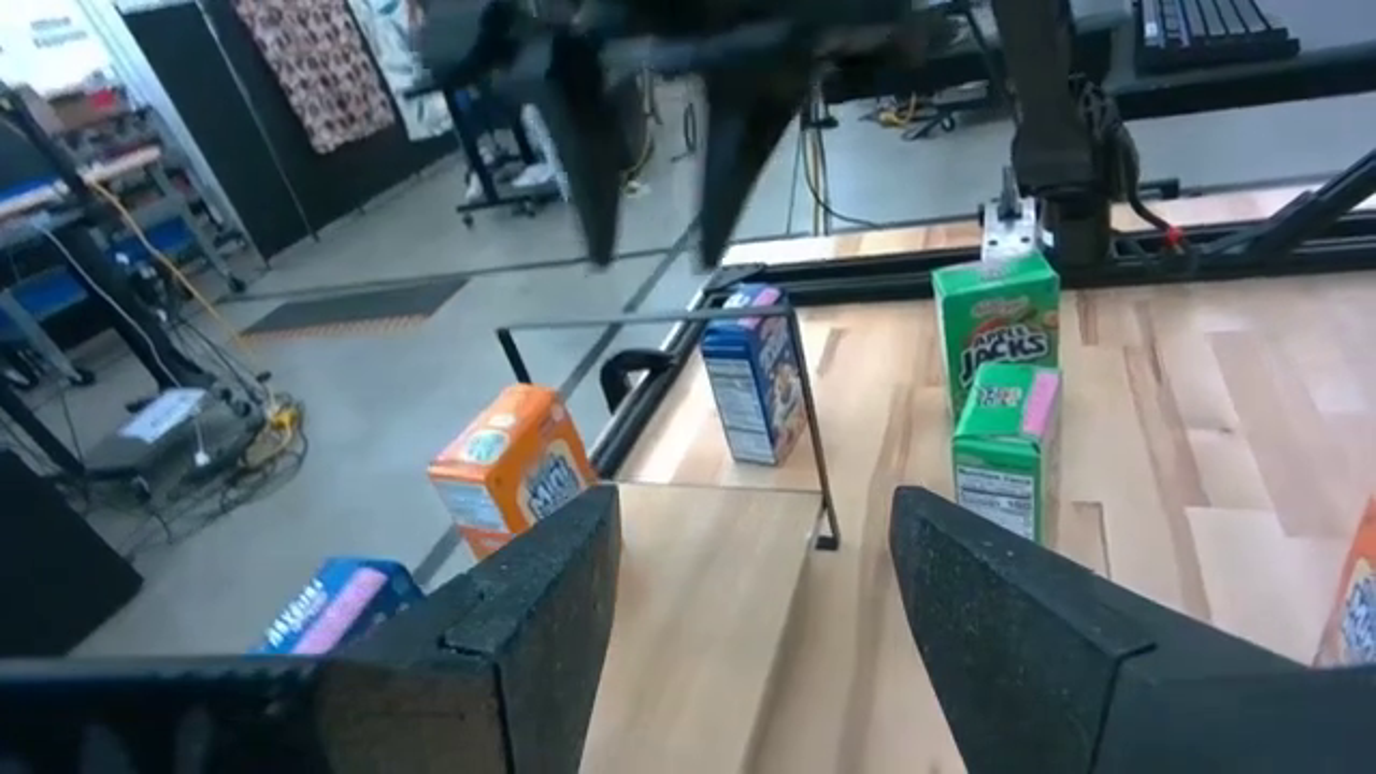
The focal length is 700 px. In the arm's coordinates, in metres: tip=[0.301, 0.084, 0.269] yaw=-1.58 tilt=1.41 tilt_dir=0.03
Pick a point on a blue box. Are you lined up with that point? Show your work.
Blue box: at (360, 590)
Where the gripper would land if it went straight down: below the picture
Error right in the picture ≈ -0.180 m
Error up in the picture ≈ 0.124 m
Picture right, in the arm's axes = (cos(yaw), sin(yaw)) = (cos(-1.58), sin(-1.58)) = (-0.009, -1.000)
Picture up, in the arm's axes = (-sin(yaw), cos(yaw)) = (1.000, -0.009)
Move = error right × picture right + error up × picture up = -0.180 × (-0.009, -1.000) + 0.124 × (1.000, -0.009) = (0.126, 0.179) m
New position = tip + move = (0.301, 0.084) + (0.126, 0.179) = (0.427, 0.263) m
Distance to move = √(0.126² + 0.179²) = 0.219 m
Lined up (within 0.02 m)? 0.219 ≥ 0.02, so no
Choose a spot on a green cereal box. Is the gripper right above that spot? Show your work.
Green cereal box: at (996, 293)
Where the gripper would land if it went straight down: below the picture
Error right in the picture ≈ 0.156 m
Error up in the picture ≈ 0.338 m
Picture right, in the arm's axes = (cos(yaw), sin(yaw)) = (cos(-1.58), sin(-1.58)) = (-0.009, -1.000)
Picture up, in the arm's axes = (-sin(yaw), cos(yaw)) = (1.000, -0.009)
Move = error right × picture right + error up × picture up = 0.156 × (-0.009, -1.000) + 0.338 × (1.000, -0.009) = (0.337, -0.159) m
New position = tip + move = (0.301, 0.084) + (0.337, -0.159) = (0.638, -0.075) m
Distance to move = √(0.337² + (-0.159)²) = 0.373 m
Lined up (within 0.02 m)? 0.373 ≥ 0.02, so no
